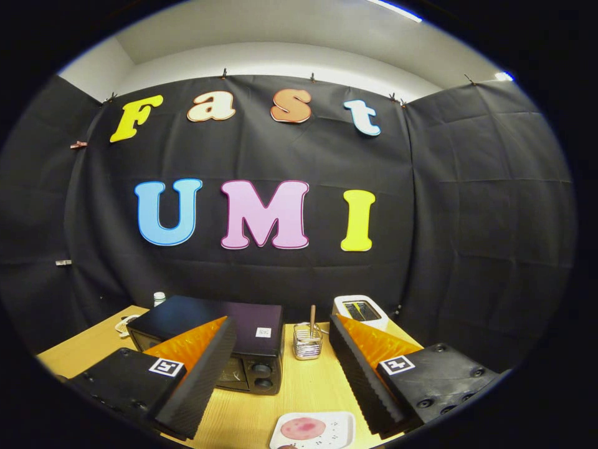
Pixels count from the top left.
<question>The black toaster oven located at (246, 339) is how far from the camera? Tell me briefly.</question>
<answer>Somewhere near 31.6 cm.</answer>
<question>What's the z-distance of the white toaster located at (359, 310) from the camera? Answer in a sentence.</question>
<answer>The depth is 51.3 cm.</answer>
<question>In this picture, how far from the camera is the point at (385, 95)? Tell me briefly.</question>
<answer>105.0 cm from the camera.</answer>
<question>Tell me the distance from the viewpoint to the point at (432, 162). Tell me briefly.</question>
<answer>Somewhere near 88.5 cm.</answer>
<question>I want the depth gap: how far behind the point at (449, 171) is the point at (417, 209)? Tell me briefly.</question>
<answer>by 18.3 cm</answer>
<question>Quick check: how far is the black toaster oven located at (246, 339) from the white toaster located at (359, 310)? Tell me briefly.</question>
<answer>33.6 cm</answer>
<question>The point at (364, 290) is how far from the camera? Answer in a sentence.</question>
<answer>The camera is 91.6 cm from the point at (364, 290).</answer>
